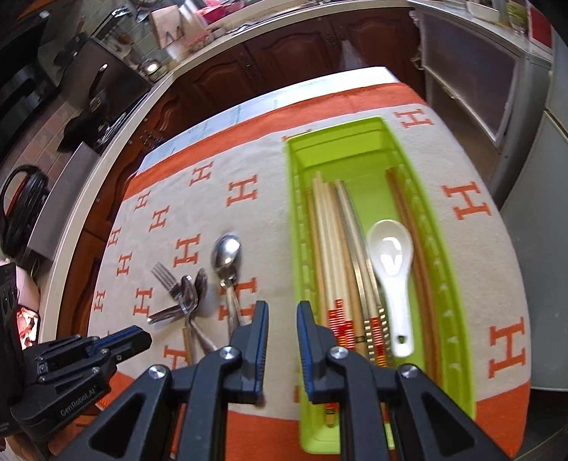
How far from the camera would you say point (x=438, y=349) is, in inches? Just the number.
5.3
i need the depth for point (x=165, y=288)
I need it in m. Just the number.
0.284
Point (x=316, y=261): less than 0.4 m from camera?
yes
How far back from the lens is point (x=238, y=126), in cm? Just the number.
41.5
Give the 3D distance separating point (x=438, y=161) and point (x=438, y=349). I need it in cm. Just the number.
20.3
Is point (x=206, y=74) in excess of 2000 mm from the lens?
no
